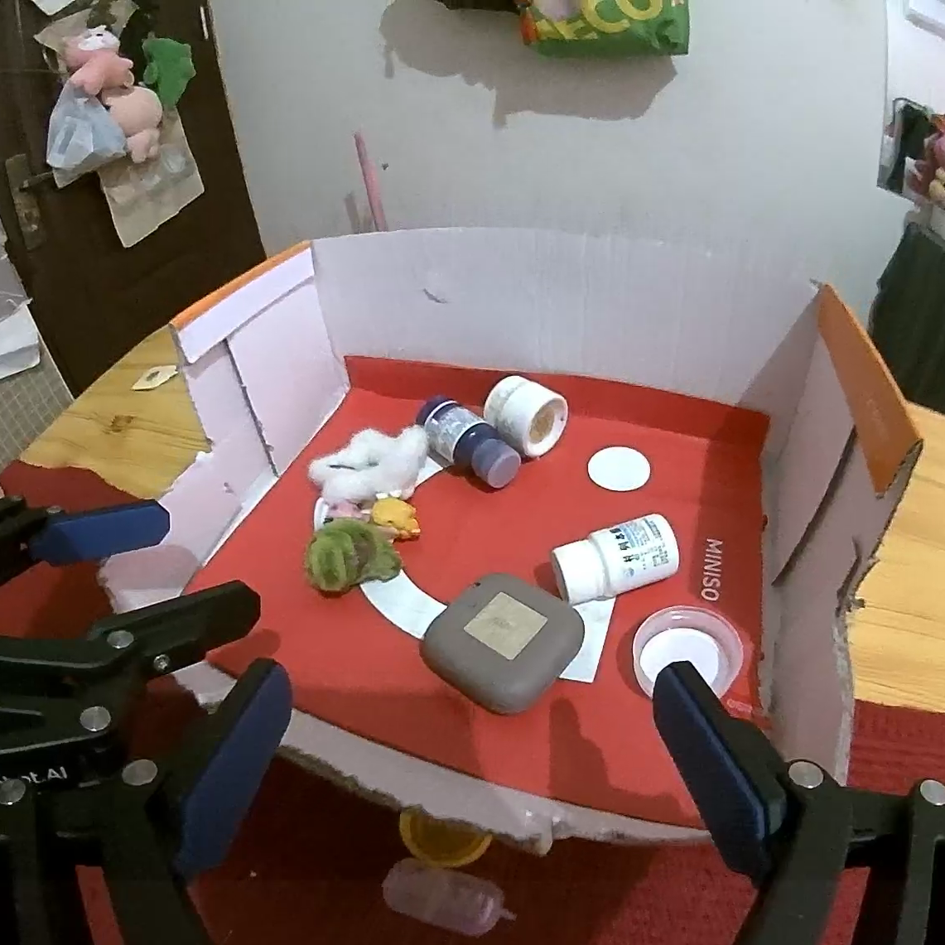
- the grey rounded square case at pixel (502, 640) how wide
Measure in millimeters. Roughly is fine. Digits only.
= 45
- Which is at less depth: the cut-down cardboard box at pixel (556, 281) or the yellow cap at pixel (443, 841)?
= yellow cap
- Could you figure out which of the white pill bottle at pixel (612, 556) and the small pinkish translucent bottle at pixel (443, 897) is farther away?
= white pill bottle
